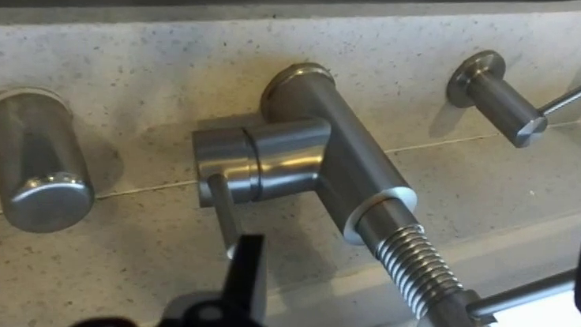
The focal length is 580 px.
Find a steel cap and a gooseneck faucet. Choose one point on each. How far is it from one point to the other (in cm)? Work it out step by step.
Steel cap: pixel (38, 163), depth ≈ 27.7 cm
Gooseneck faucet: pixel (365, 174), depth ≈ 32.3 cm
Gap across the image ≈ 16.0 cm
Depth gap = 32.3 − 27.7 = 4.6 cm
Distance = √(gap across the image² + depth gap²) = √(16.0² + 4.6²) = 16.6 cm
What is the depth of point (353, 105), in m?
0.424
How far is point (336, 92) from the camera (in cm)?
37.1
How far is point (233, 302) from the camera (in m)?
0.120
